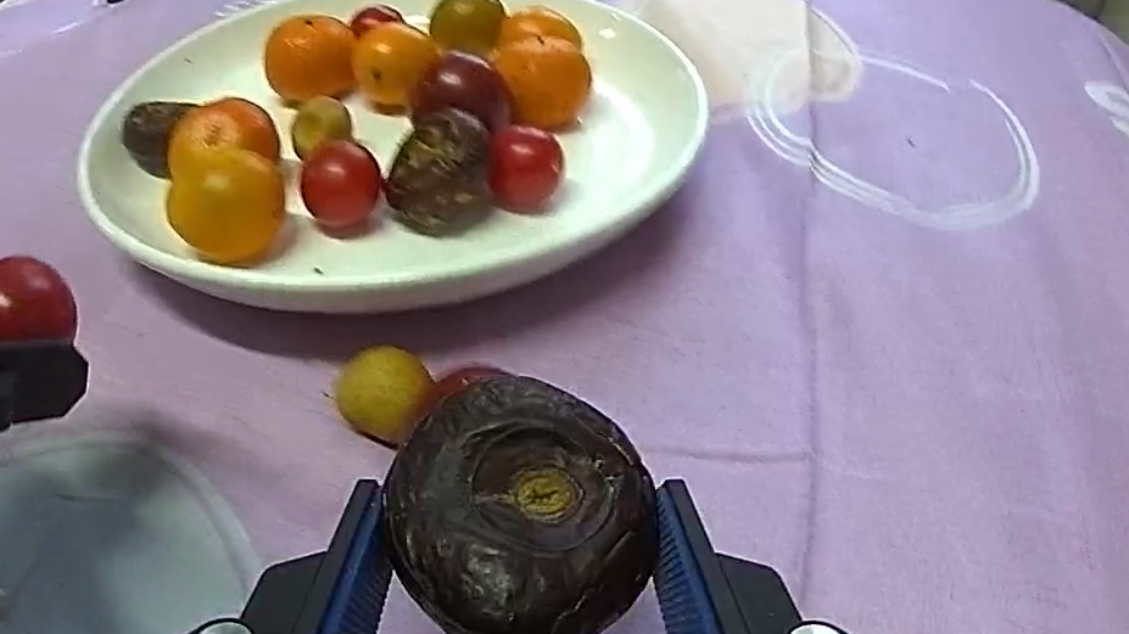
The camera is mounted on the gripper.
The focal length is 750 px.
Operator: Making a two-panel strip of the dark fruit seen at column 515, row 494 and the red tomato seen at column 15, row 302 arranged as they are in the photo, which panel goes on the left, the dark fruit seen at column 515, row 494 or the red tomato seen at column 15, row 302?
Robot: The red tomato.
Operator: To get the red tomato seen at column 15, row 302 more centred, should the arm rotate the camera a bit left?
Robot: Yes.
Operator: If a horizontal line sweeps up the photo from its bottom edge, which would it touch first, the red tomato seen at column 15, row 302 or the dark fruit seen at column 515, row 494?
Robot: The dark fruit.
